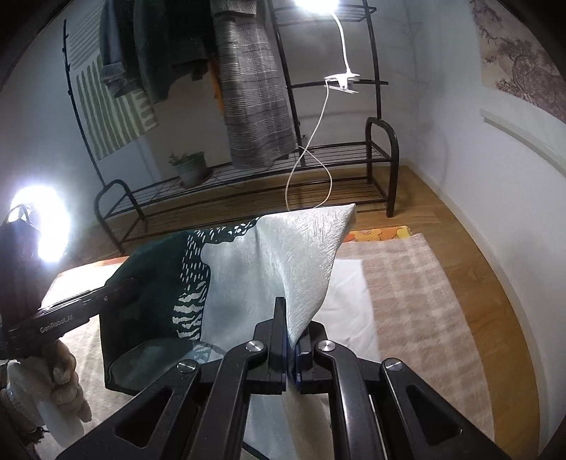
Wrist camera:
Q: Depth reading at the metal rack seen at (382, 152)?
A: 780 millimeters
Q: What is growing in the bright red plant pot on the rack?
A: The pot is grey, not red; it holds a small green plant.
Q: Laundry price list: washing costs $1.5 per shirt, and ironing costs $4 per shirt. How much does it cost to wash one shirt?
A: $1.5 per shirt
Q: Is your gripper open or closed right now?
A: My gripper looks closed, with its black fingers together and holding the fabric.
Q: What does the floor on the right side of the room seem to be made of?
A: Wood, or a wood-look material
